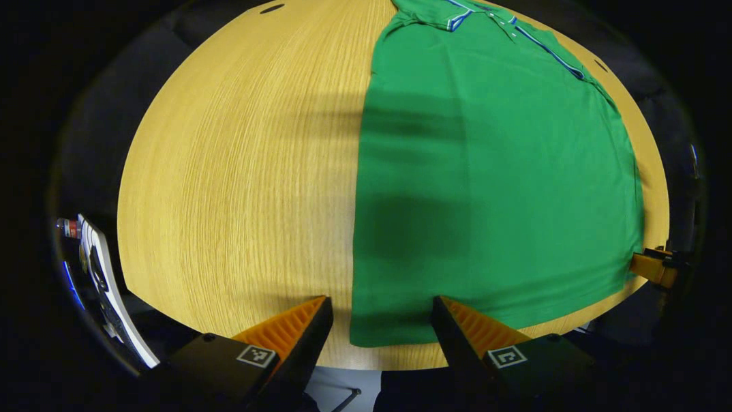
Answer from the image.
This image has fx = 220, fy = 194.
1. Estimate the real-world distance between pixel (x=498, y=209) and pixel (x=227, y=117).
24.6 centimetres
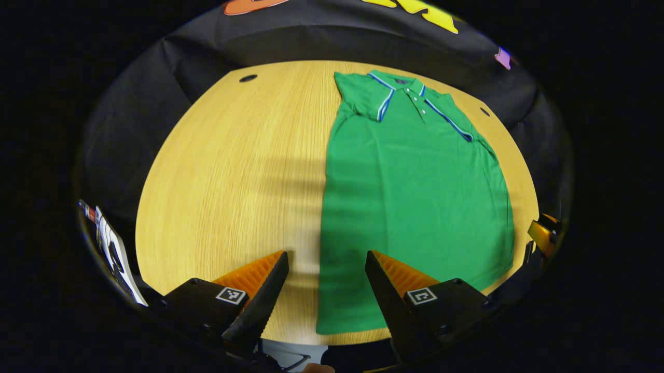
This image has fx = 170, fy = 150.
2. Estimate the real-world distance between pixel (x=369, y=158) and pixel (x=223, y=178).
20.1 centimetres
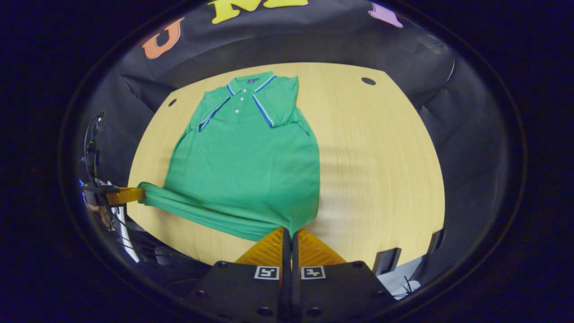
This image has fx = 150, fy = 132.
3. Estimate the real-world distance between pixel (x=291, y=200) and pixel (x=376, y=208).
16.2 centimetres
